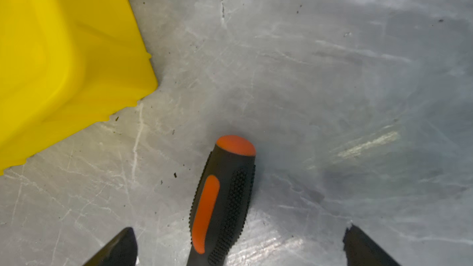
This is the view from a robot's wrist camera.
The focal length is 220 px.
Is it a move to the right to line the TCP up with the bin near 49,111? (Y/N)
N.
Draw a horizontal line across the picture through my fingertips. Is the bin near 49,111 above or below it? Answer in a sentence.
The bin near 49,111 appears above the fingertips in the picture.
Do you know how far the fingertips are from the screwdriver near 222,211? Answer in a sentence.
The separation between the fingertips and the screwdriver near 222,211 measures 2.4 cm.
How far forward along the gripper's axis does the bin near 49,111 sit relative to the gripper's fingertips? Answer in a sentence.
Looking down the gripper's axis, the fingertips are behind the bin near 49,111 by 1.2 cm.
